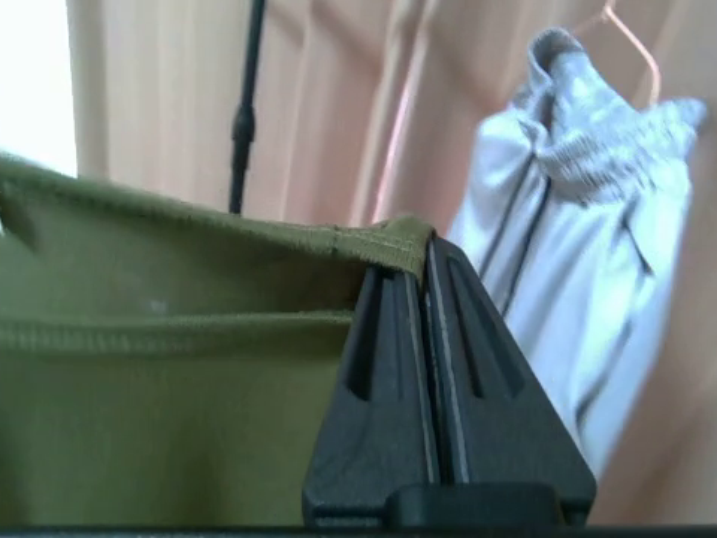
Query: Which is closer to the camera if you compare point (644, 88) and point (117, 88)?
Result: Point (644, 88)
Query: Compare point (18, 69) with point (713, 502): which one is closer to the camera?
Result: Point (713, 502)
Query: How far into the scene is point (632, 23), counting from the camera?
Result: About 0.42 meters
Query: Based on this photo, what's the distance between point (713, 502) and point (117, 88)?
Result: About 1.16 meters
Query: Determine the distance from point (632, 23) to point (18, 69).
Result: About 1.25 meters
